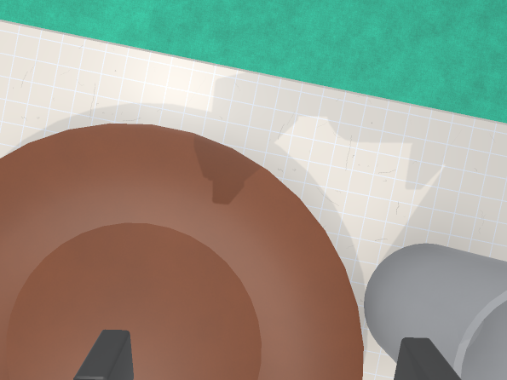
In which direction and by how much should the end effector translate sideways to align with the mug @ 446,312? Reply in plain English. Estimate: 7.4 cm to the right.
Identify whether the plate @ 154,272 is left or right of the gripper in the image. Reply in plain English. Looks like left.
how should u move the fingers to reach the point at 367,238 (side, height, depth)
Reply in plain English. Travel 6.9 cm to the right, 0.5 cm up and 9.3 cm forward.
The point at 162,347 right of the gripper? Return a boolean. false
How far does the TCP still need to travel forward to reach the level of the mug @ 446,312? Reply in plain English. Roughly 2.0 cm ahead of the tips.
